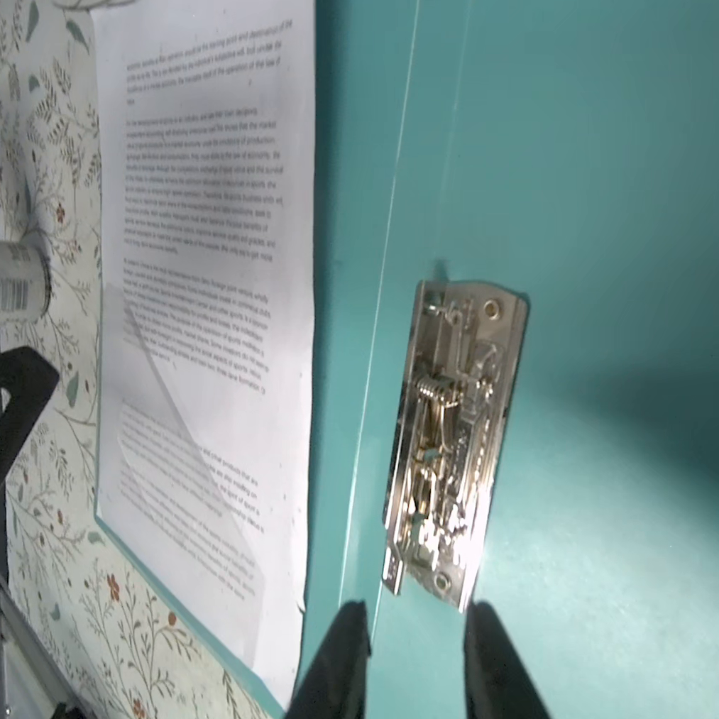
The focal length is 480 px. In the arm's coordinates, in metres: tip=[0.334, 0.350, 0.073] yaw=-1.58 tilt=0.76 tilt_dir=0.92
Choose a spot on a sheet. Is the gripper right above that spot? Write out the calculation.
Sheet: at (201, 54)
Spot straight below the gripper: (531, 531)
Gap right in the image ~ -0.160 m
Gap up in the image ~ 0.178 m
Image right, in the arm's axes = (cos(yaw), sin(yaw)) = (cos(-1.58), sin(-1.58)) = (-0.009, -1.000)
Image up, in the arm's axes = (-sin(yaw), cos(yaw)) = (1.000, -0.009)
Move = gap right * image right + gap up * image up = -0.160 * (-0.009, -1.000) + 0.178 * (1.000, -0.009) = (0.179, 0.158) m
New position = tip + move = (0.334, 0.350) + (0.179, 0.158) = (0.513, 0.508) m
Distance to move = sqrt(0.179**2 + 0.158**2) = 0.239 m
Lined up (within 0.02 m)? 0.239 >= 0.02, so no
